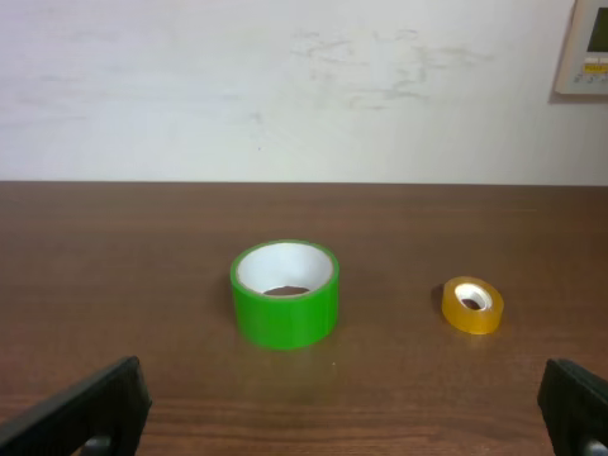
**Question:** how far do I still have to push forward to be even with the yellow tape roll seen at (x=471, y=298)
Use meters. No need to be exact. Answer in a sentence.
**Answer:** The fingertips would draw even with the yellow tape roll seen at (x=471, y=298) after a forward move of 0.25 m.

**Question:** how far the green tape roll seen at (x=283, y=322) from gripper fingers
Use meters. No need to be exact. Answer in a sentence.
**Answer:** The distance from the fingertips to the green tape roll seen at (x=283, y=322) is 0.23 m.

**Question:** Would the gripper have to move left or right to meet the yellow tape roll seen at (x=471, y=298)? Answer in a sentence.
**Answer:** To reach the yellow tape roll seen at (x=471, y=298), the hand has to go right.

